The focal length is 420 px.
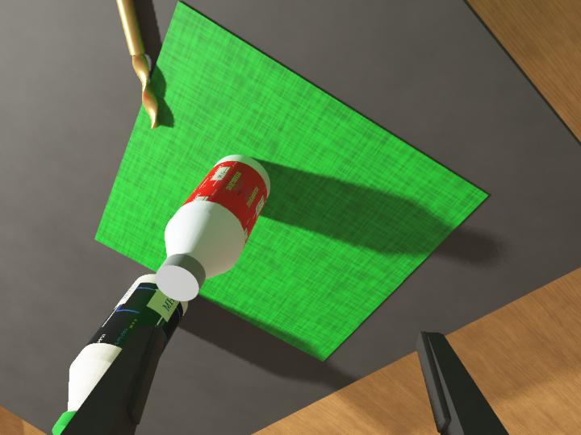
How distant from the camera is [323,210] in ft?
1.32

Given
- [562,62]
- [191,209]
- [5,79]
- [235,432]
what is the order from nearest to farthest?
[191,209] < [5,79] < [235,432] < [562,62]

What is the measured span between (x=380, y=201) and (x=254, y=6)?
19.5cm

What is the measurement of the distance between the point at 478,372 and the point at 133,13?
4.782 feet

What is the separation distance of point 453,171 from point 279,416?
41.7 centimetres

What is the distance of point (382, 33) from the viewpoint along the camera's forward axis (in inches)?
12.57

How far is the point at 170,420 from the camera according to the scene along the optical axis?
2.102ft

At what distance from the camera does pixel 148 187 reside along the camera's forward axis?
0.43m

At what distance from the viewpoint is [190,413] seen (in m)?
0.62

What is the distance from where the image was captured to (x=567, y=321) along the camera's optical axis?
4.030 feet

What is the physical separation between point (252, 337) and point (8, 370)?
42.0cm

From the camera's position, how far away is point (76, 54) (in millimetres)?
371

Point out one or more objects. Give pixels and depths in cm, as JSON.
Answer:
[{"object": "bottle", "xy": [212, 225], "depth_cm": 29.7}]

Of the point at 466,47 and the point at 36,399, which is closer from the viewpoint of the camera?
the point at 466,47

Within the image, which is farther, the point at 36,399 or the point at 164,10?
the point at 36,399

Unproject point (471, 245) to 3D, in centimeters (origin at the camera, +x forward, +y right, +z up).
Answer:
(39.7, 17.0, -2.6)

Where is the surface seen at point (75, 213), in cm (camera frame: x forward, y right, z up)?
(46.4, -23.6, 0.5)

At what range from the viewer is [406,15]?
31.0 cm
